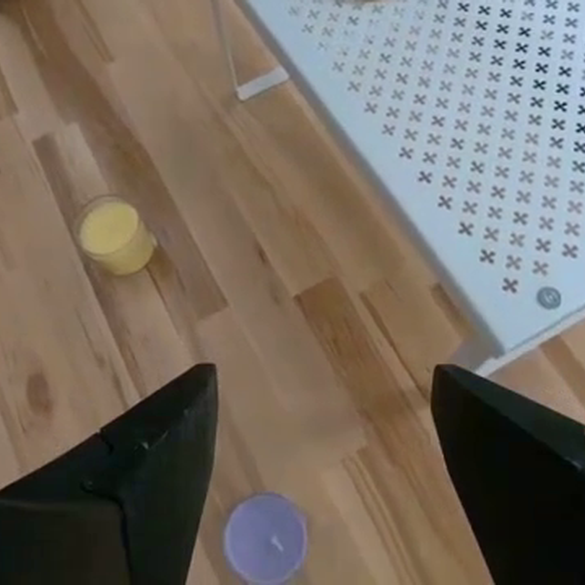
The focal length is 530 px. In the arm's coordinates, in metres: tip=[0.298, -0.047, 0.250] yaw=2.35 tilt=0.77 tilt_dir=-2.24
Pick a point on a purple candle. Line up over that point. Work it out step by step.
Purple candle: at (265, 530)
Spot straight below the gripper: (346, 478)
Gap right in the image ~ -0.049 m
Gap up in the image ~ -0.032 m
Image right, in the arm's axes = (cos(yaw), sin(yaw)) = (cos(2.35), sin(2.35)) = (-0.703, 0.711)
Image up, in the arm's axes = (-sin(yaw), cos(yaw)) = (-0.711, -0.703)
Move = gap right * image right + gap up * image up = -0.049 * (-0.703, 0.711) + (-0.032) * (-0.711, -0.703) = (0.057, -0.012) m
New position = tip + move = (0.298, -0.047) + (0.057, -0.012) = (0.355, -0.059) m
Distance to move = sqrt(0.057**2 + (-0.012)**2) = 0.058 m
Lined up before the move (within 0.02 m)? 0.058 >= 0.02, so no
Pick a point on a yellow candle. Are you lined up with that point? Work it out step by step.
Yellow candle: at (117, 242)
Spot straight below the gripper: (346, 478)
Gap right in the image ~ -0.155 m
Gap up in the image ~ 0.157 m
Image right, in the arm's axes = (cos(yaw), sin(yaw)) = (cos(2.35), sin(2.35)) = (-0.703, 0.711)
Image up, in the arm's axes = (-sin(yaw), cos(yaw)) = (-0.711, -0.703)
Move = gap right * image right + gap up * image up = -0.155 * (-0.703, 0.711) + 0.157 * (-0.711, -0.703) = (-0.003, -0.221) m
New position = tip + move = (0.298, -0.047) + (-0.003, -0.221) = (0.295, -0.268) m
Distance to move = sqrt((-0.003)**2 + (-0.221)**2) = 0.221 m
Lined up (within 0.02 m)? 0.221 >= 0.02, so no
